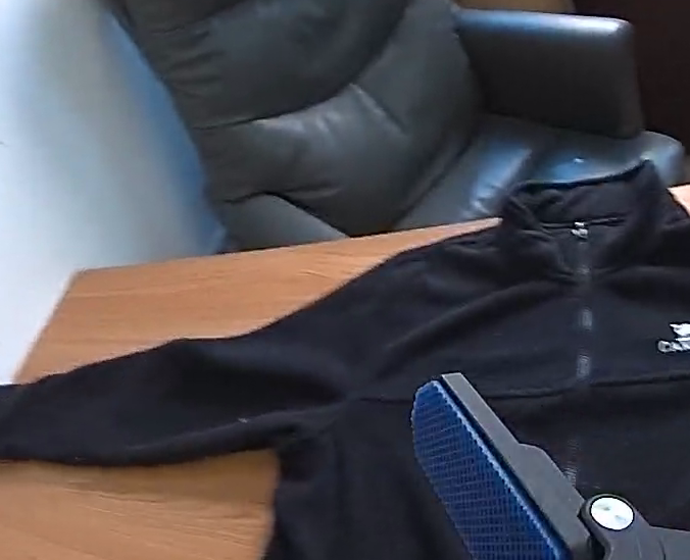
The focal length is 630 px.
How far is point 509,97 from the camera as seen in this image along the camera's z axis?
1247 mm

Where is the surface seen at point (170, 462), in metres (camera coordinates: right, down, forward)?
(-0.185, 0.208, 0.674)

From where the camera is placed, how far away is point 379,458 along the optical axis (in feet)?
1.885

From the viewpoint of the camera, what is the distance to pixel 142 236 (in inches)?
43.71

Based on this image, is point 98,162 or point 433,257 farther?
point 98,162

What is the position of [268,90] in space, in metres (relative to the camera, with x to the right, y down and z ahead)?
(-0.125, -0.327, 1.057)

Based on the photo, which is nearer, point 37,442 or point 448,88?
point 37,442

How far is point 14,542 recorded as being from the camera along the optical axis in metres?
0.670

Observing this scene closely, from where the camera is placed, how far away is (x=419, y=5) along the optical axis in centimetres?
118.2

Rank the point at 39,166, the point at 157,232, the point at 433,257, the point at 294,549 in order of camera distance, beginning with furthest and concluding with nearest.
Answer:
the point at 157,232
the point at 39,166
the point at 433,257
the point at 294,549

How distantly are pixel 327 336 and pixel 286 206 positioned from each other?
1.464 ft

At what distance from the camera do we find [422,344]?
2.100ft

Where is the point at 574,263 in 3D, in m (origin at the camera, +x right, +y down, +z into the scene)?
(0.235, -0.010, 0.613)

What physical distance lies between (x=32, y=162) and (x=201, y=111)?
0.308m

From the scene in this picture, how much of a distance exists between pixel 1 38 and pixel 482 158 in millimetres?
922

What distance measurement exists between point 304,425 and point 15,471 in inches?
17.25

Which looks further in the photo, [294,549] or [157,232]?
[157,232]

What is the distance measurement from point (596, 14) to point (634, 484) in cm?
113.5

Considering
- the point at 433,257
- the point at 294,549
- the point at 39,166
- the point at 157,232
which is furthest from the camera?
the point at 157,232

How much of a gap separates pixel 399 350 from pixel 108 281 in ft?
1.815

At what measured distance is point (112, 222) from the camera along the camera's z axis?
1045 mm

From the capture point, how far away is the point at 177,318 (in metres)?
0.845

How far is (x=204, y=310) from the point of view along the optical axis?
829mm
